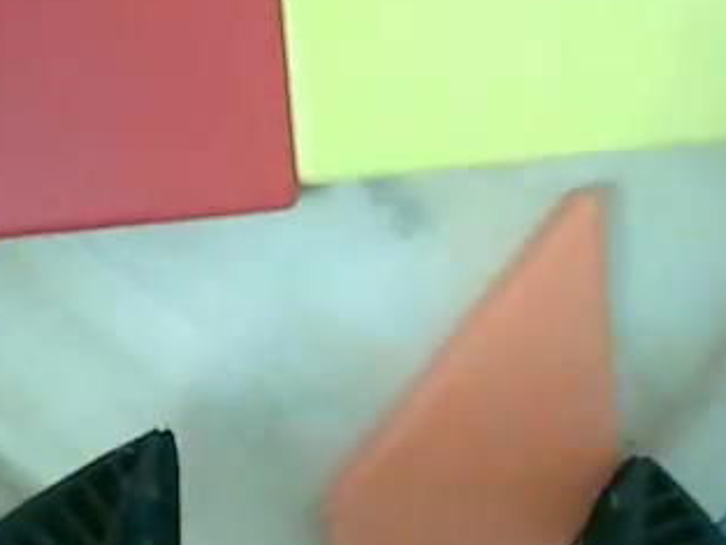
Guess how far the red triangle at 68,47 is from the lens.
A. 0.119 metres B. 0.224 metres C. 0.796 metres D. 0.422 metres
A.
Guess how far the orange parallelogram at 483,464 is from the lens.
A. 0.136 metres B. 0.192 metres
A.
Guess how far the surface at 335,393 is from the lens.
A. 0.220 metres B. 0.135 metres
B.
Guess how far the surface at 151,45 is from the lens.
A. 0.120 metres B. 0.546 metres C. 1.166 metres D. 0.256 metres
A.
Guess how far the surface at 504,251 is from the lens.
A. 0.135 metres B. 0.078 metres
A.
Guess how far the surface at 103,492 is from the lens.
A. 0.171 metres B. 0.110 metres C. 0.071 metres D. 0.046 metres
B.
